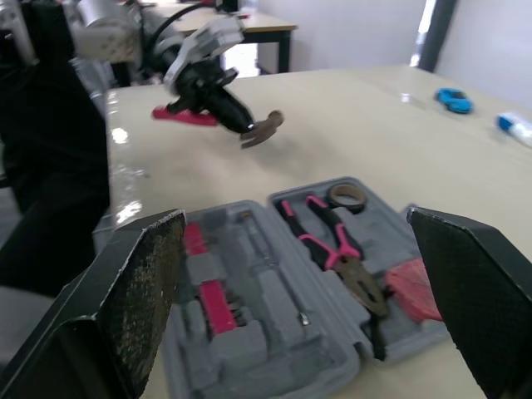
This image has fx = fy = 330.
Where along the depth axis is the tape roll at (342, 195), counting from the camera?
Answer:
35.1 centimeters from the camera.
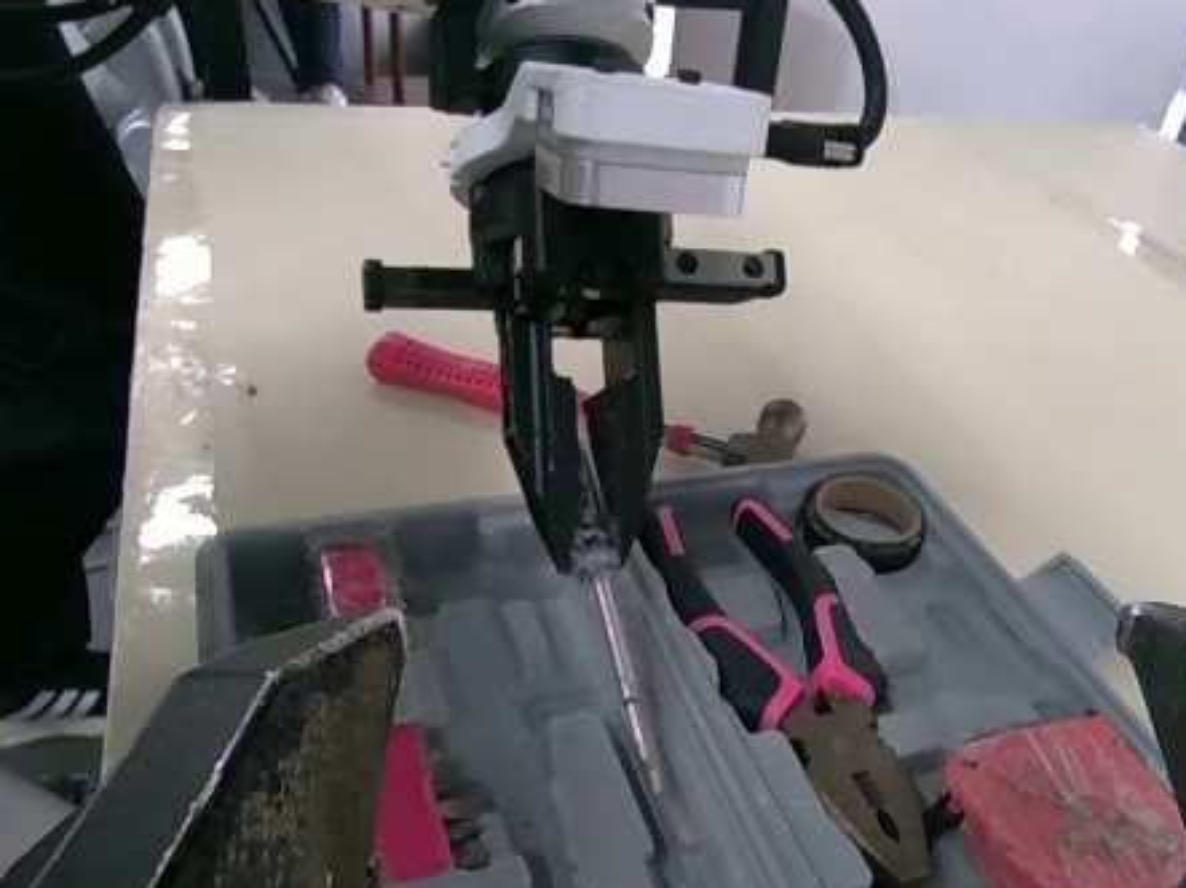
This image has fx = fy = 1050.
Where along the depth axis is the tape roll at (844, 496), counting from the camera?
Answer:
35.9 centimeters from the camera.
